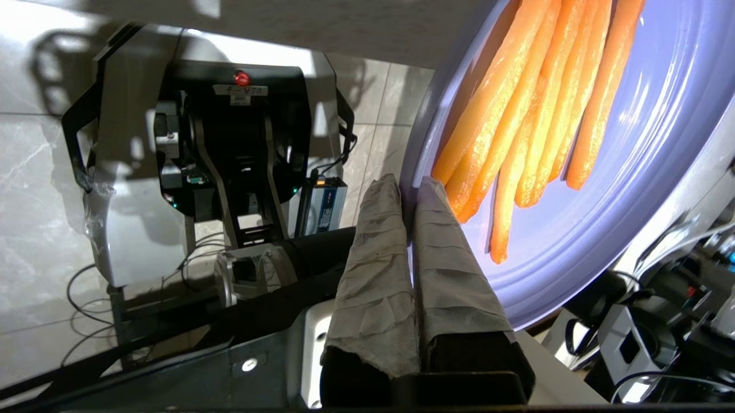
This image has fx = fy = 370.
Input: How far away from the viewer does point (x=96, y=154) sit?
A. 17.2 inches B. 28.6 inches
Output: B. 28.6 inches
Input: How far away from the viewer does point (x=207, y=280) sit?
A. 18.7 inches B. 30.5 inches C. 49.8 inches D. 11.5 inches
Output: C. 49.8 inches
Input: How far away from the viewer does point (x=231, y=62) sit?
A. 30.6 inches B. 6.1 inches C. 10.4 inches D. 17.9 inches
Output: A. 30.6 inches
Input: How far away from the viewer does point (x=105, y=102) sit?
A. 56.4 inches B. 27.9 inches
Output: B. 27.9 inches
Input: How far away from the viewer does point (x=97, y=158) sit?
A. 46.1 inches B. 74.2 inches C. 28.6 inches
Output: C. 28.6 inches
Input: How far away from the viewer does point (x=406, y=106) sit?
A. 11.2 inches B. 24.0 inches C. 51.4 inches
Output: C. 51.4 inches
